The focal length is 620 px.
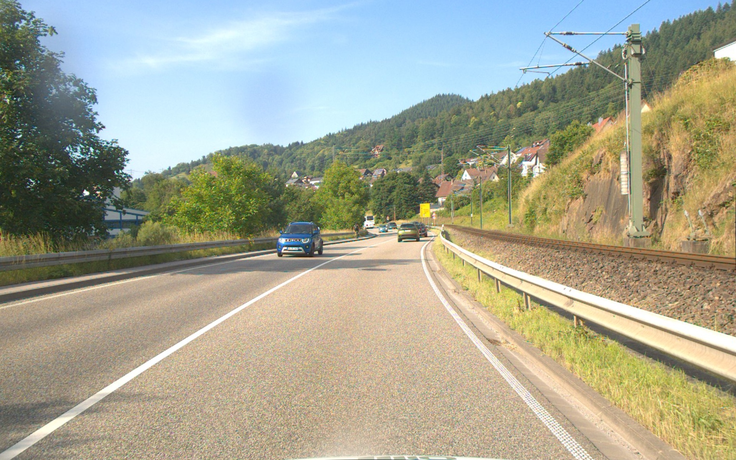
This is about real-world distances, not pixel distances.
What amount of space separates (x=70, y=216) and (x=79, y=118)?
3.37 meters

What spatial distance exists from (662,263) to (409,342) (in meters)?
5.32

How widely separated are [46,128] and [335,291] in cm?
994

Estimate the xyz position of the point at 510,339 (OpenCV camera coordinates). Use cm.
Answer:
(187, 147, 845)

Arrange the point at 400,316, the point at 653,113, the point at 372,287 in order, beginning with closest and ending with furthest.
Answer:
the point at 400,316 < the point at 372,287 < the point at 653,113

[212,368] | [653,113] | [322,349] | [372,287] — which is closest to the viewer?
[212,368]

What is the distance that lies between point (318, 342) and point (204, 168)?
32968 mm

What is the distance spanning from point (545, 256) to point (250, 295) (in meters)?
8.04

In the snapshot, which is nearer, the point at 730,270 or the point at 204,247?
the point at 730,270

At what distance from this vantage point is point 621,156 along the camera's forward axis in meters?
23.2

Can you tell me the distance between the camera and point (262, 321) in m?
9.33

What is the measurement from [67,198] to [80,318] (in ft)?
33.6

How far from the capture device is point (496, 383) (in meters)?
5.90

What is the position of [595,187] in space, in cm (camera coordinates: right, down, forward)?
(1073, -179, 2997)

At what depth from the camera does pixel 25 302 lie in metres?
10.6

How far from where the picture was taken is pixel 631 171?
75.2ft

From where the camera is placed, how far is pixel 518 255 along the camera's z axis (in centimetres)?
1877

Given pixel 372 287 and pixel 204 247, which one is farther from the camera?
pixel 204 247

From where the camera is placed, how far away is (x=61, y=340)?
748cm

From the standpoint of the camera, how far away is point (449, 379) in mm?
6048

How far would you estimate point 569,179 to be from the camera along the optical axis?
114 feet

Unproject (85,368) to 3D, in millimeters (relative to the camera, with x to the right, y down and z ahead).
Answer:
(-2918, 1369, 6263)

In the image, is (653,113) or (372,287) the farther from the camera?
(653,113)
